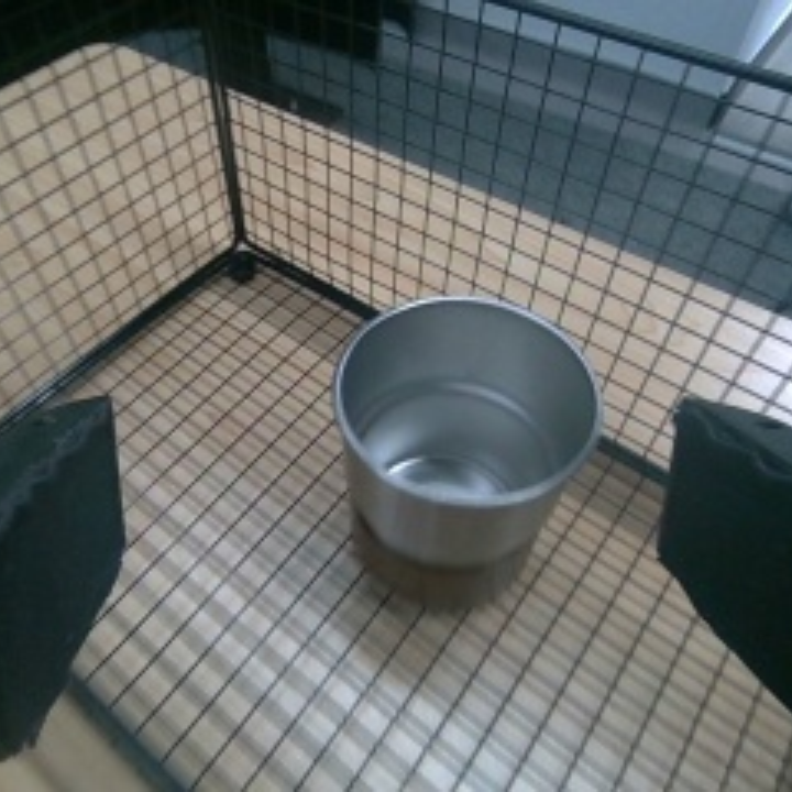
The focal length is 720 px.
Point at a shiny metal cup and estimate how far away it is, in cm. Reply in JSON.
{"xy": [466, 433], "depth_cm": 28.0}
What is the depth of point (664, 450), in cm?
30.1
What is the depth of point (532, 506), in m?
0.192
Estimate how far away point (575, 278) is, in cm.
36.6
